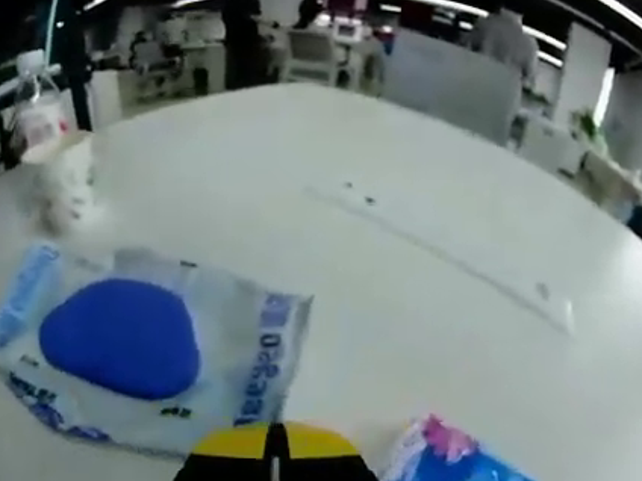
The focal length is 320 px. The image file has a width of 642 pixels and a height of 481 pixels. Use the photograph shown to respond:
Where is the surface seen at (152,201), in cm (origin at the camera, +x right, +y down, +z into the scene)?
(-16.1, -4.2, 28.0)

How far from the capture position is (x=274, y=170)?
1.180 feet

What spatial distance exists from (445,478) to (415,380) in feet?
0.22

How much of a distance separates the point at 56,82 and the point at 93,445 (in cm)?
57.8

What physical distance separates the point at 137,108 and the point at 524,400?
4381mm

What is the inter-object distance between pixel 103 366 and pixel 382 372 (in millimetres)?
155

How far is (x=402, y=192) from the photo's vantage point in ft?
1.17

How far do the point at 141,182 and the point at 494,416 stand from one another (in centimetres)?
38.2

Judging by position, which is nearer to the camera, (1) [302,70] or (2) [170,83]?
(1) [302,70]

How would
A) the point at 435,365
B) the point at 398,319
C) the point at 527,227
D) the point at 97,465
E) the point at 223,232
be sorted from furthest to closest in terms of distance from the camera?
the point at 527,227 > the point at 223,232 > the point at 398,319 > the point at 435,365 > the point at 97,465

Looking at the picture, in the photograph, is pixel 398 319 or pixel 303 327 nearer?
pixel 303 327

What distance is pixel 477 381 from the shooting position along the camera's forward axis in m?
0.17

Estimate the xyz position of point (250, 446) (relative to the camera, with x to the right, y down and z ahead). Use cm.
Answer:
(-2.0, 6.2, 8.1)

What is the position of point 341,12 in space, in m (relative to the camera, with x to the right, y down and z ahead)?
(0.311, -2.341, 2.683)

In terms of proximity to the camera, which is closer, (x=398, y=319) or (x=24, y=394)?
(x=24, y=394)

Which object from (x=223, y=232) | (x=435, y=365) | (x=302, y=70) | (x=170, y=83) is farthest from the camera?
(x=170, y=83)

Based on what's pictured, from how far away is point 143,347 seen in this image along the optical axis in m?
0.14

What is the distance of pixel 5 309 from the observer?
130mm

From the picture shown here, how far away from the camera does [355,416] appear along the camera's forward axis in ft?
0.48

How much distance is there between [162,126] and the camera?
47.4 centimetres

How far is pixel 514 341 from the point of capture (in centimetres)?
20.4

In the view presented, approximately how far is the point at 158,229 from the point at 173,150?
0.19 metres

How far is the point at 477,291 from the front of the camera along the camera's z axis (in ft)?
0.79
